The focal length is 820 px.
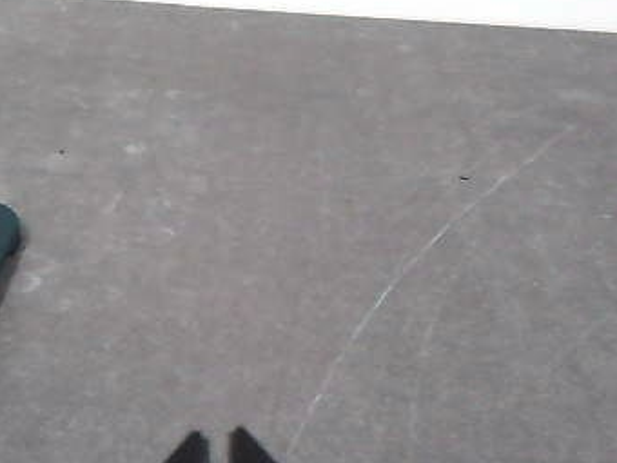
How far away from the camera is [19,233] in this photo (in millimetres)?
363

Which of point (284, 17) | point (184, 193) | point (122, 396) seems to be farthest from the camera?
point (284, 17)

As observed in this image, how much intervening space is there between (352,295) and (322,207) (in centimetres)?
7.7

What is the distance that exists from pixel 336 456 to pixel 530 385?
9.1cm

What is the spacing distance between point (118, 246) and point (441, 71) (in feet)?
1.093

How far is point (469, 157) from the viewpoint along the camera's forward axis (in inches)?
19.73

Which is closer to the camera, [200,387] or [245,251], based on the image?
[200,387]

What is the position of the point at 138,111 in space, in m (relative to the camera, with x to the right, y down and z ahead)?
(-0.105, -0.075, 0.504)

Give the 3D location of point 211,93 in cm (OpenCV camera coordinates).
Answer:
(-6.4, -9.2, 54.2)

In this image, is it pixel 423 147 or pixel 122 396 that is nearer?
pixel 122 396

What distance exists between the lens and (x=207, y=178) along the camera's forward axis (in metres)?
0.439

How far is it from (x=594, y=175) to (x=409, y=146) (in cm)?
10.5

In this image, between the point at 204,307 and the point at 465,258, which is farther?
the point at 465,258

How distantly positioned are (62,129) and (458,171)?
0.231 metres

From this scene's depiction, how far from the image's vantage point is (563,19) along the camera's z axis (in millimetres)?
721

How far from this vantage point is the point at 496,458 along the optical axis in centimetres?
29.0

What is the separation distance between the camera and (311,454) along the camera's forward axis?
0.279m

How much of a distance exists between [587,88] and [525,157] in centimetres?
14.5

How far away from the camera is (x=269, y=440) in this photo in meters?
0.282

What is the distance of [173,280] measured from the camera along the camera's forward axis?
355mm

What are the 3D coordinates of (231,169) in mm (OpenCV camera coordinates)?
(-43, -34, 453)

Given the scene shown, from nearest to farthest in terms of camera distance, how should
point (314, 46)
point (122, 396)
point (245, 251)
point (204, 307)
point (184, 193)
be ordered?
point (122, 396)
point (204, 307)
point (245, 251)
point (184, 193)
point (314, 46)

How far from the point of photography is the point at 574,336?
35.8cm
